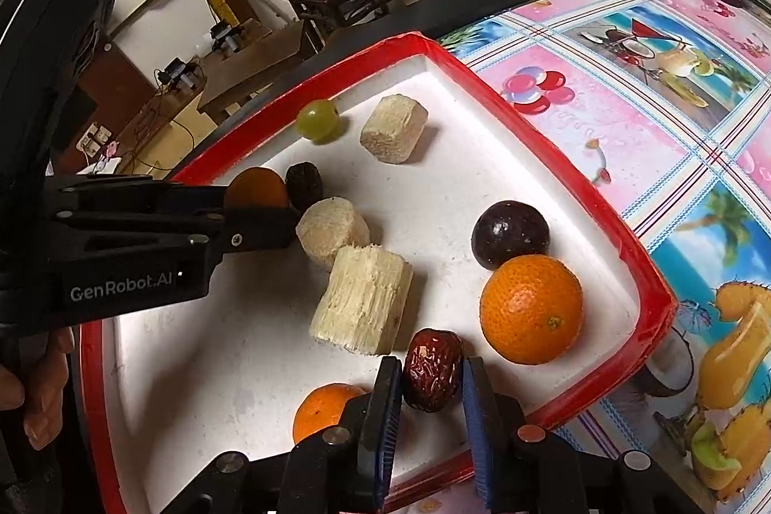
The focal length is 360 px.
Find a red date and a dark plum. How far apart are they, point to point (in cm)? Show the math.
Red date: at (432, 376), depth ≈ 11.5 cm
Dark plum: at (510, 233), depth ≈ 12.2 cm
Offset in the image plane ≈ 5.5 cm
Depth offset = 12.2 − 11.5 = 0.7 cm
Straight-line distance = √(offset in the image plane² + depth offset²) = √(5.5² + 0.7²) = 5.5 cm
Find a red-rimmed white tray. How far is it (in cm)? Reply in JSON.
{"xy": [621, 248], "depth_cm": 11.8}
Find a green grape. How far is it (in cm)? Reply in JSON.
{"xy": [317, 121], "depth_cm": 17.9}
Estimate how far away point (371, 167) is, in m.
0.176
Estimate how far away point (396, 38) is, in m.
0.176
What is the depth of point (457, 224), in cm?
15.4
